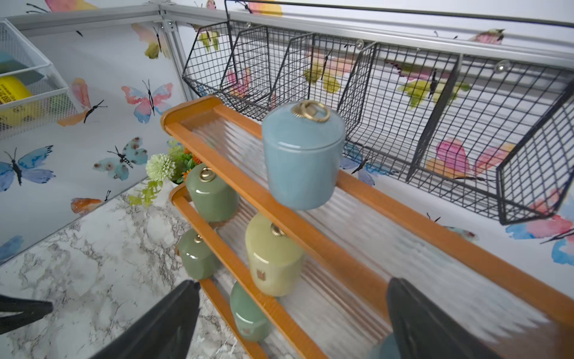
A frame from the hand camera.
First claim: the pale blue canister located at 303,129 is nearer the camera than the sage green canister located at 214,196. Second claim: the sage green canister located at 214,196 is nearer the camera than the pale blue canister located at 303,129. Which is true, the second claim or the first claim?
the first claim
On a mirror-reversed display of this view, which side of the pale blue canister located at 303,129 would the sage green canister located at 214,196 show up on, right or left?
right
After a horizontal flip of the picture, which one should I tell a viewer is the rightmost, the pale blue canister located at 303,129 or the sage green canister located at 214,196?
the sage green canister
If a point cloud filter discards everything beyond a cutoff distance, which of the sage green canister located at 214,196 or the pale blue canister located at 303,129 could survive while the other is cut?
the pale blue canister
